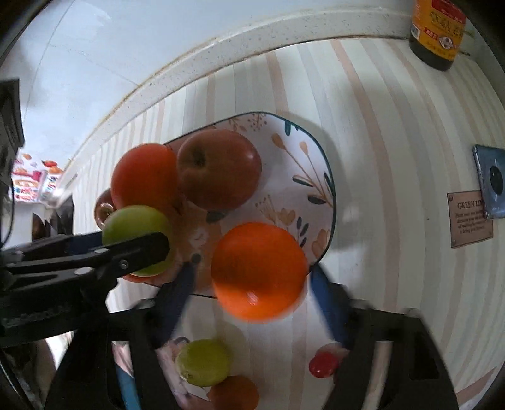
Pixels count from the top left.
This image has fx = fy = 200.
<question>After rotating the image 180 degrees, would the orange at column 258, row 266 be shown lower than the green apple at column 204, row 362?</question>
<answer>yes</answer>
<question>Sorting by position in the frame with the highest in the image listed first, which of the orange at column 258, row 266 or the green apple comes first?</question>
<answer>the orange</answer>
